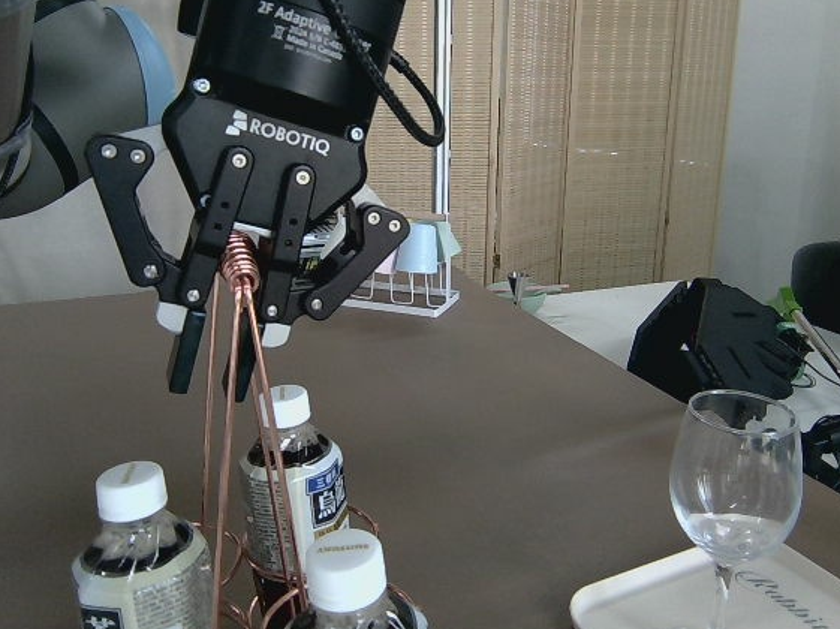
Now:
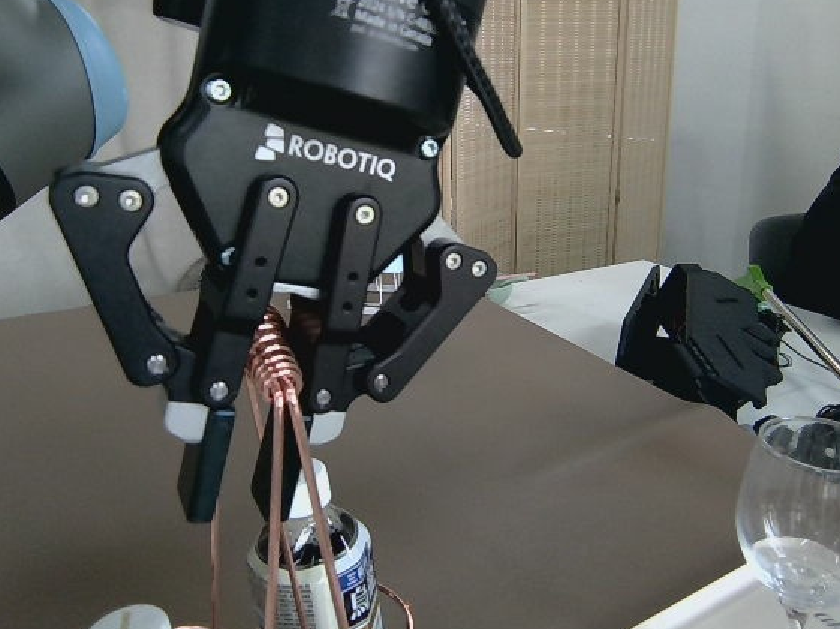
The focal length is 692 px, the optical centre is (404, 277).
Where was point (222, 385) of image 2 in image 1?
[196, 292]
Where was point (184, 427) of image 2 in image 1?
[170, 321]
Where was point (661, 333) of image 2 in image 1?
[679, 345]
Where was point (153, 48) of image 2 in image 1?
hidden
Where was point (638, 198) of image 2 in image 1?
[688, 221]
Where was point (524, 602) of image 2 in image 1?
[500, 560]
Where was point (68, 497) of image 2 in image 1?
[113, 447]
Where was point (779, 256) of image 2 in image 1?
[817, 281]
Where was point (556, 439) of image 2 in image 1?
[556, 430]
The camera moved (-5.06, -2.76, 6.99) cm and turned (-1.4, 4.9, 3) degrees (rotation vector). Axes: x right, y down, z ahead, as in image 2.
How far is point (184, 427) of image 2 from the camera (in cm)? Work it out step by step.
Same point in image 1: (170, 321)
Lens distortion: small
Corrected for the turn = (170, 321) rotated by (1.4, -4.9, -3) degrees = (105, 319)
Shift in y = 319 − 427 = -108 px
Pixels from centre = 319 − 277 = 42 px
Depth = (focal length × move down − pixels from centre × move ahead) / shift = (692 × (-2.76) − 42 × 6.99) / (-108) = (-1909.92 − 293.58) / (-108) = -2203.5 / (-108) = 20.4 cm
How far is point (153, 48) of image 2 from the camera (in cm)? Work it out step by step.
Same point in image 1: hidden, so can't triangulate
Estimated depth ≈ 175.9 cm
